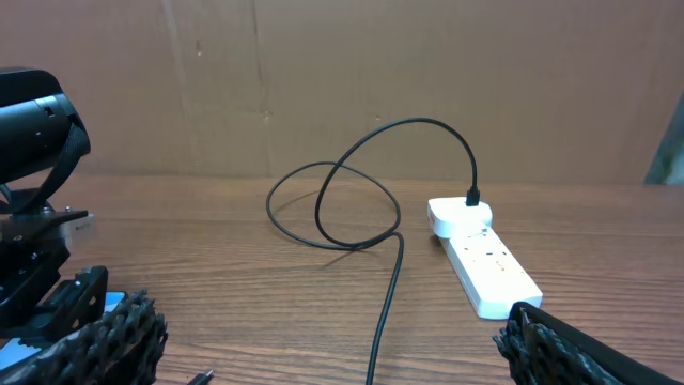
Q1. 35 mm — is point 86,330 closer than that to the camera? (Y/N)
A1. N.

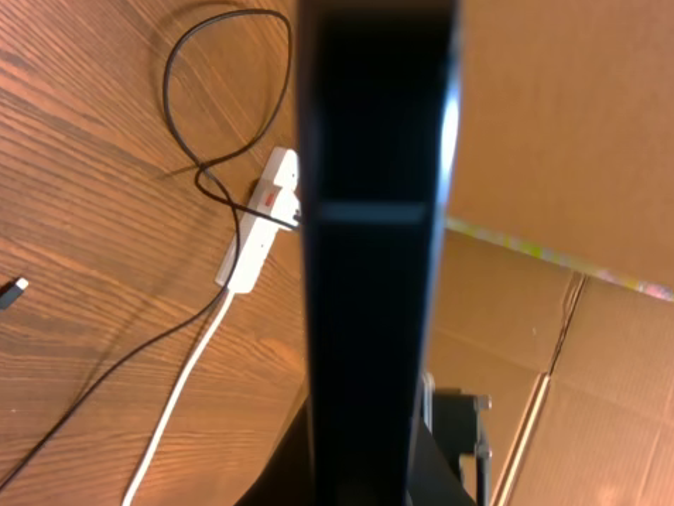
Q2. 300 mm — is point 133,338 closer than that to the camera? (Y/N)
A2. N.

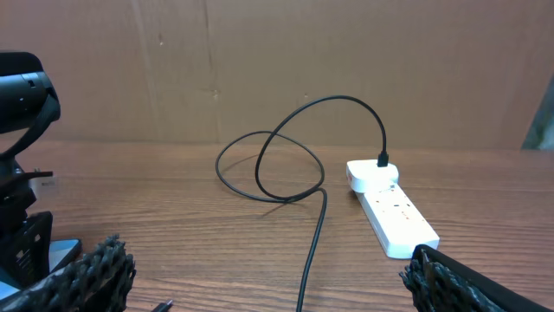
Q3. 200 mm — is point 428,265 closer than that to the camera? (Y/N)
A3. Y.

